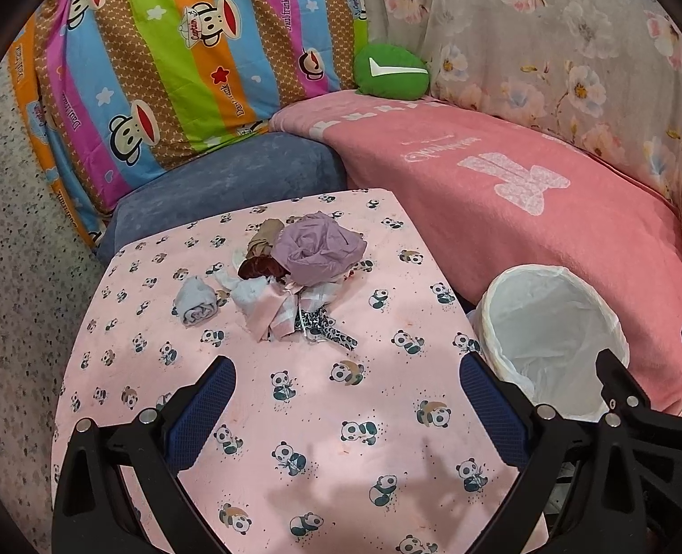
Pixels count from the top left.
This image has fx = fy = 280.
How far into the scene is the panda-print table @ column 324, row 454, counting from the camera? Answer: 223 mm
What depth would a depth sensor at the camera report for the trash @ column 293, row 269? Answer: 291 mm
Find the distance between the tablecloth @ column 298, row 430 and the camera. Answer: 240 mm
